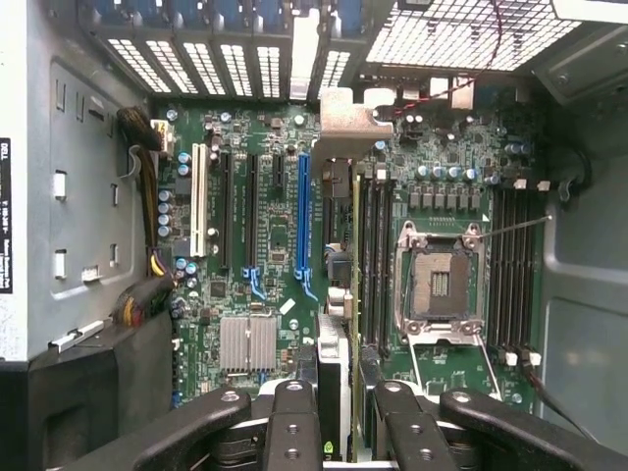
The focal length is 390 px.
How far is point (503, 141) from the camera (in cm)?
32.4
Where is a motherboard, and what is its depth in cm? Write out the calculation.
Location: (258, 247)
Edge pixels: (160, 245), (539, 249)
Size in the image = sqrt((539 - 160)**2 + (249 - 245)**2) = 379 px
True size ~ 31.3 cm
Depth = focal length * true size / size in the image = 390 * 31.3 / 379 = 32.2 cm
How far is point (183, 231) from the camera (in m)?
0.306
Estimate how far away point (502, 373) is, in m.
0.329
